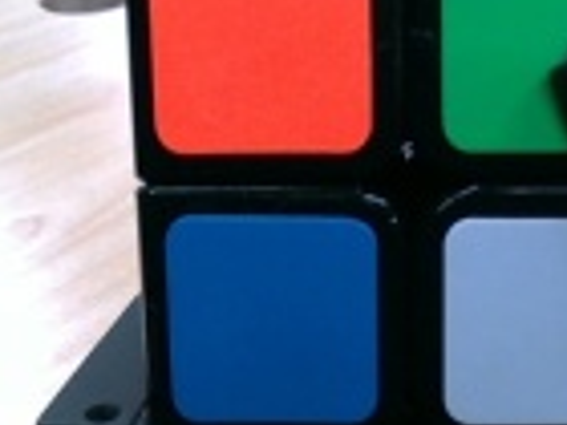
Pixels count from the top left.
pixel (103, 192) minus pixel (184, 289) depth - 234 mm
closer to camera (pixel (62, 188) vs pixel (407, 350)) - pixel (407, 350)
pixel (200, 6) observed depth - 67 mm
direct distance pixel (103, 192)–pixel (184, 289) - 240 mm
